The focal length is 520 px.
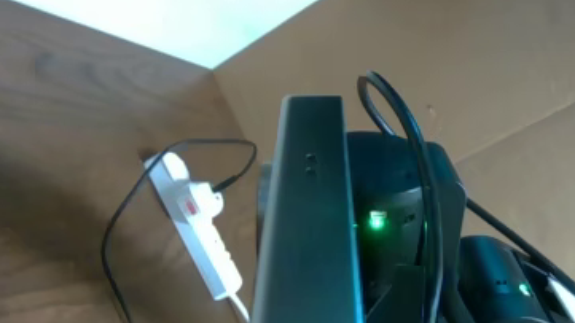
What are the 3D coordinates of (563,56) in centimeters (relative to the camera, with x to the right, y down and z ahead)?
(48.7, -18.6, 90.1)

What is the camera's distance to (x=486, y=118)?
0.940 meters

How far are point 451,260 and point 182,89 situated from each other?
30.36 inches

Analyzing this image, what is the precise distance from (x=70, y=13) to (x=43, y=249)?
1.215 ft

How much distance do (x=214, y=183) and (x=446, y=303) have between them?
0.641 m

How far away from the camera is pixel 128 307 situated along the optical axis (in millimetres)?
520

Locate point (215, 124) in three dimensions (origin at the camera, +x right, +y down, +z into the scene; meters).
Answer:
(-0.133, -0.067, 0.997)

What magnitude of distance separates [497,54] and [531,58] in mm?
58

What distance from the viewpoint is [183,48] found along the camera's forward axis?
0.977m

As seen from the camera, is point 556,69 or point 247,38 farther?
point 247,38

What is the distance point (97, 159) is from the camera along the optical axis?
0.607 metres

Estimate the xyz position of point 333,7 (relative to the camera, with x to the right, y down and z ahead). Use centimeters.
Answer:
(9.3, -30.3, 105.0)

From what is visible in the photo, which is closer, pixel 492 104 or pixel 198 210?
pixel 198 210

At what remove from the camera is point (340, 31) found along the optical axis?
104.3 cm

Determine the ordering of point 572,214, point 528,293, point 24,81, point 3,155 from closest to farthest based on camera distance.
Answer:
point 528,293, point 3,155, point 24,81, point 572,214

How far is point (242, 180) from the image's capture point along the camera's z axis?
98.5 centimetres

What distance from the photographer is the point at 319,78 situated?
3.454 ft

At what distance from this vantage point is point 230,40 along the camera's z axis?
1050mm

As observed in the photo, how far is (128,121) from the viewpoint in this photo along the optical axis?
28.23 inches

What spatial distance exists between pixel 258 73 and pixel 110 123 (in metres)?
0.475

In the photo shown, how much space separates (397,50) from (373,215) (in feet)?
2.749

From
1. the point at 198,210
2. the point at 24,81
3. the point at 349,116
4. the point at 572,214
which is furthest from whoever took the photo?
the point at 349,116

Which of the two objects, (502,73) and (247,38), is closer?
(502,73)
